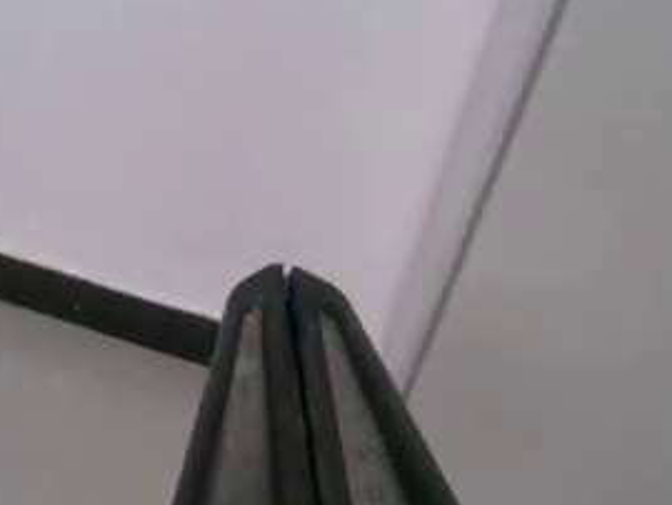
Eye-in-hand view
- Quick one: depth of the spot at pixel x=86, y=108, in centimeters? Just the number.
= 94.1
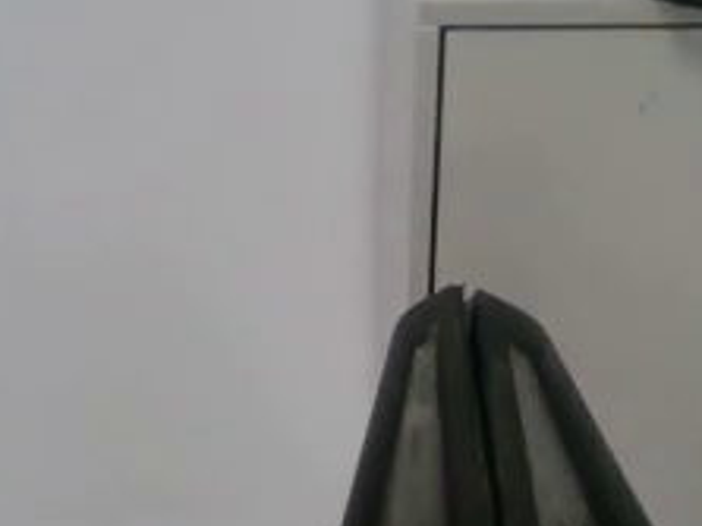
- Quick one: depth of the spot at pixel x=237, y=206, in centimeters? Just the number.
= 83.4
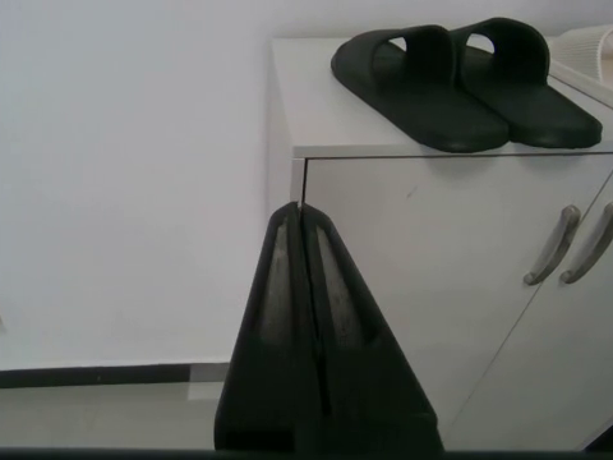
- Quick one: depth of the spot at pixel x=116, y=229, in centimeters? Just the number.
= 70.8
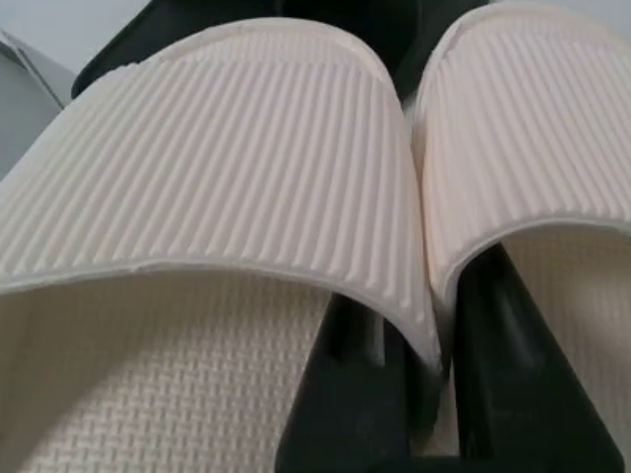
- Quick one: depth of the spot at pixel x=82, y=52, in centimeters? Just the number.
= 35.9
